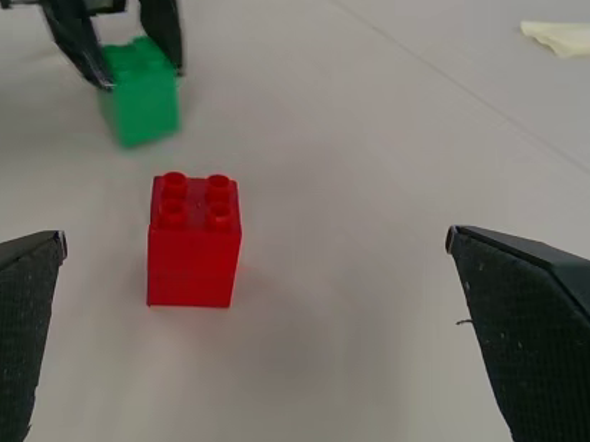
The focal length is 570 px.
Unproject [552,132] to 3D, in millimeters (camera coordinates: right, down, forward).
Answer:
(156, -55, 361)

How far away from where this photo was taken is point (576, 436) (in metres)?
0.07

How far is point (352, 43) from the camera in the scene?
42.5 cm

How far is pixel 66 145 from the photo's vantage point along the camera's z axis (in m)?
0.26

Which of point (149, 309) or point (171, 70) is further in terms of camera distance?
point (171, 70)

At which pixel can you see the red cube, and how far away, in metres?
[195, 236], 0.186 metres

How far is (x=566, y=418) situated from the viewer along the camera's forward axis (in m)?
0.07

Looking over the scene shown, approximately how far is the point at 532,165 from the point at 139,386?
247mm

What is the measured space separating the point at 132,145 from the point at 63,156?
3.3 centimetres

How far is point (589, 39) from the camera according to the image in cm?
51.1

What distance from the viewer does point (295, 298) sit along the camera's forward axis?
0.22 meters

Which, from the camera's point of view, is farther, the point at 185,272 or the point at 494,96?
the point at 494,96

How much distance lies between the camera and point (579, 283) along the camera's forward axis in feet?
0.25

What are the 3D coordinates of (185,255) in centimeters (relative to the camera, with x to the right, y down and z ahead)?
(-3.7, 1.2, 19.0)

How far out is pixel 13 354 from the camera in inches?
2.98

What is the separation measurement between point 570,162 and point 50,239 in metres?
0.32

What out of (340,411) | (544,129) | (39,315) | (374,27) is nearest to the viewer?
(39,315)
